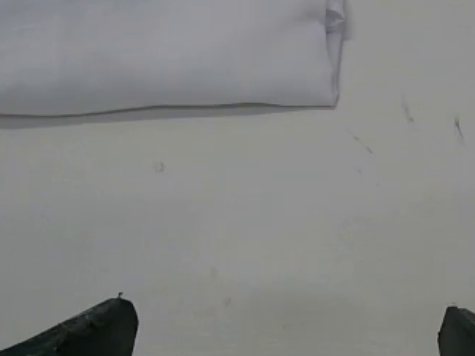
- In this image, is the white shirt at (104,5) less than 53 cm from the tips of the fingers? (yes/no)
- Yes
